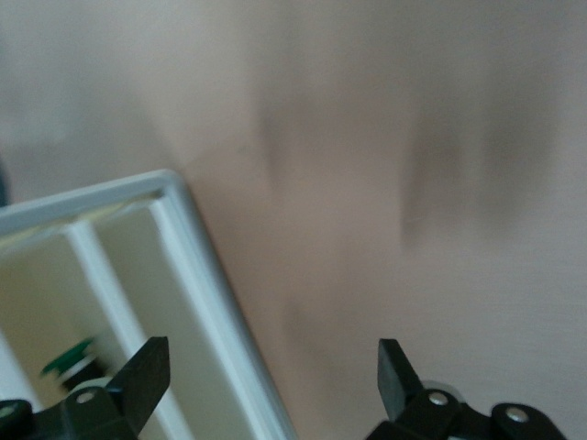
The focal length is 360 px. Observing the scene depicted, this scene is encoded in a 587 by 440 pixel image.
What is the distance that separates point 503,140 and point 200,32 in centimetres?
20.0

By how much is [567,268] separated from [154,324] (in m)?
0.28

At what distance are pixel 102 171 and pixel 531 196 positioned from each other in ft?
1.22

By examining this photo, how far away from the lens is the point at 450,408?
0.10m

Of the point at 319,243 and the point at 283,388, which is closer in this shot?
the point at 319,243

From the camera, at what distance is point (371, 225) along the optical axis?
0.21 meters

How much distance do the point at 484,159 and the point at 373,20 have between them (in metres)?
0.09

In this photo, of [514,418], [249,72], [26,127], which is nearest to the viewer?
[514,418]

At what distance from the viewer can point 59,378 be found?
0.27 metres

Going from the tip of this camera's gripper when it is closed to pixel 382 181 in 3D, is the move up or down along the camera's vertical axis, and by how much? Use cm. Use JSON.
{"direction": "up", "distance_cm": 8.6}

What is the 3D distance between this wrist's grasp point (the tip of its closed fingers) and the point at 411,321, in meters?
0.09

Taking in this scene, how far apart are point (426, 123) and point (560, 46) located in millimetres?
57

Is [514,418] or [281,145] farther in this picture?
[281,145]

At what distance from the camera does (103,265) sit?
0.23m

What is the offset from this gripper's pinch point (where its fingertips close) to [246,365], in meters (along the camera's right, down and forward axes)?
(-0.032, 0.057, 0.135)

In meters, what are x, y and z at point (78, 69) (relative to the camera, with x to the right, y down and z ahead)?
(-0.208, -0.148, 0.336)

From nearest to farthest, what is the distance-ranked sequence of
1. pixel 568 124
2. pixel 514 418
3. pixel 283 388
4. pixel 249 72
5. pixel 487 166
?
pixel 514 418 → pixel 568 124 → pixel 487 166 → pixel 249 72 → pixel 283 388

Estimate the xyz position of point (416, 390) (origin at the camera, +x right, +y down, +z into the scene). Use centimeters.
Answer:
(3.9, 5.3, 11.3)

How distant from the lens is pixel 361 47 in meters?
0.18

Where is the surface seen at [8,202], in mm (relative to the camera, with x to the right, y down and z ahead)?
(-450, -34, 551)

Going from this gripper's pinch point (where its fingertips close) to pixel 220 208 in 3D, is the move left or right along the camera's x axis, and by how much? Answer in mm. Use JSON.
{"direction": "left", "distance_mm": 50}

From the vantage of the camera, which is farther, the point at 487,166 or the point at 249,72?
the point at 249,72

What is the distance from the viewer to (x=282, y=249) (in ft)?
0.84

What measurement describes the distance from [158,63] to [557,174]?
0.27 meters

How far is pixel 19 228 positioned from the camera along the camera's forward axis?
0.20 metres

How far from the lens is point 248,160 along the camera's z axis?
250 mm

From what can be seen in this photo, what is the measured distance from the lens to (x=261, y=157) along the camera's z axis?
0.793 ft
